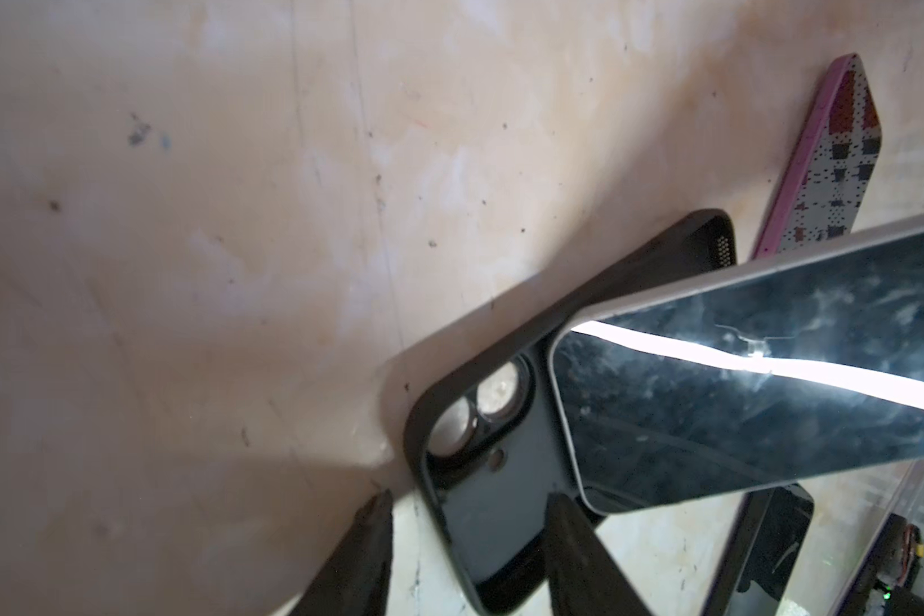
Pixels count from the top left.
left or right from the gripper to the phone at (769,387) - right
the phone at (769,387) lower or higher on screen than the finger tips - higher
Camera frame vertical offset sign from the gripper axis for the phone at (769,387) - up
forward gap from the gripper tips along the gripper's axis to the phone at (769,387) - 2.3 centimeters
